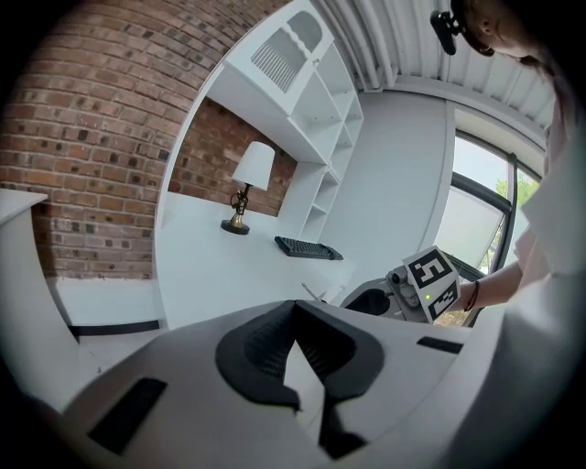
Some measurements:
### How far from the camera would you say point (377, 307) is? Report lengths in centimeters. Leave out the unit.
20.6

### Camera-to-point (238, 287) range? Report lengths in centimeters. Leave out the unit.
26.1

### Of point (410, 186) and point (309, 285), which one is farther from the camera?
point (410, 186)

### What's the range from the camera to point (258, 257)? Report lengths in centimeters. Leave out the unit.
43.2

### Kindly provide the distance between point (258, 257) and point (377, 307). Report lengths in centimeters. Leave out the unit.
34.8

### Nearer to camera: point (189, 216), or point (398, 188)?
point (189, 216)

